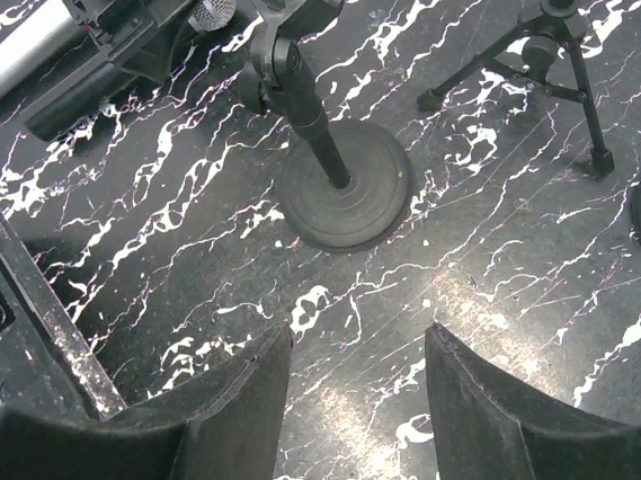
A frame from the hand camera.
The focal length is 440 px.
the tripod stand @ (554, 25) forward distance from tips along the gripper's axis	212 millimeters.
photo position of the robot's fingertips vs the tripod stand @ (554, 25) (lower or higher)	Lower.
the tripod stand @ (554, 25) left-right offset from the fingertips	121 millimeters to the right.
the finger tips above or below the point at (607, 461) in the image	Above.
